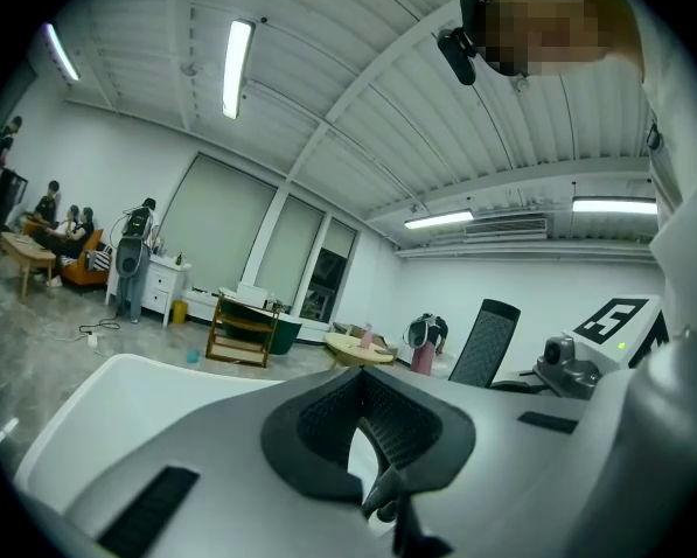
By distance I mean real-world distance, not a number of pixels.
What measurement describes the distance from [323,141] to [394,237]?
246.9 cm

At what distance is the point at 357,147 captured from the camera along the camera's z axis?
65.28 inches

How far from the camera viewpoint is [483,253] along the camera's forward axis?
8.809 feet

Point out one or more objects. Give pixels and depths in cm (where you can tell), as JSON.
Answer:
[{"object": "wooden rack", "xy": [241, 328]}, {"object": "round desk", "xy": [357, 353], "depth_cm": 112.2}, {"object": "walls", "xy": [542, 297]}, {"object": "black chair", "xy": [483, 343]}]

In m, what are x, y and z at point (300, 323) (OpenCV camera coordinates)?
(-0.674, 0.628, 2.390)

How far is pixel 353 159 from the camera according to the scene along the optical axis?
2096 millimetres

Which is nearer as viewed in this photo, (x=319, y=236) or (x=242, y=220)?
(x=242, y=220)

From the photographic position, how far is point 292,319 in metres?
2.580

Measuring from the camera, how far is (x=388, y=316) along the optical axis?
4099 millimetres

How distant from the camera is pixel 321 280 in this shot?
333.2 cm

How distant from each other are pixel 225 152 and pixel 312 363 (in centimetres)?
354.1

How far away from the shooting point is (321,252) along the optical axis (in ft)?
10.856

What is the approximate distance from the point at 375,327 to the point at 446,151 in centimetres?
348.9

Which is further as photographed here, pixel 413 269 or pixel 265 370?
pixel 413 269

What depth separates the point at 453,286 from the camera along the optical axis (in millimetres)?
3045

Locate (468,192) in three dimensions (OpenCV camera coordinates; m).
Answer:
(1.424, -1.057, 1.729)

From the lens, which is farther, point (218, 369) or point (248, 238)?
point (248, 238)

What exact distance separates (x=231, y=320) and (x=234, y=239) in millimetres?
1467
